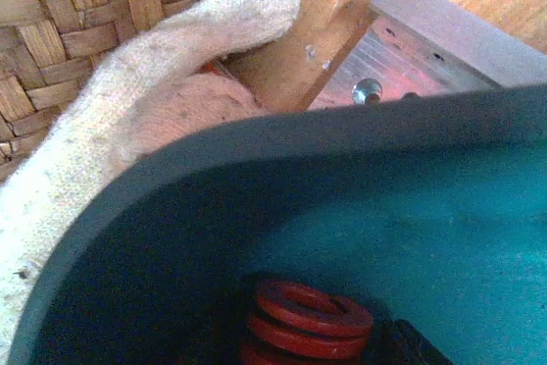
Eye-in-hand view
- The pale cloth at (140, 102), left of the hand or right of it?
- Left, I think.
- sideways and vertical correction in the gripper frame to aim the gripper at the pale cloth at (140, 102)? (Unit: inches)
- You'd move 1.6 inches to the left and 2.1 inches up.
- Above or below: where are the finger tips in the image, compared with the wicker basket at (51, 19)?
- The finger tips appear below the wicker basket at (51, 19) in the image.
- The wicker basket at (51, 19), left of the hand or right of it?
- Left, I think.
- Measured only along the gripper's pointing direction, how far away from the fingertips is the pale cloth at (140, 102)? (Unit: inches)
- About 1.0 inches.
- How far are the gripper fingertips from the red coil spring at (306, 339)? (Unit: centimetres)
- It measures 1.7 centimetres.
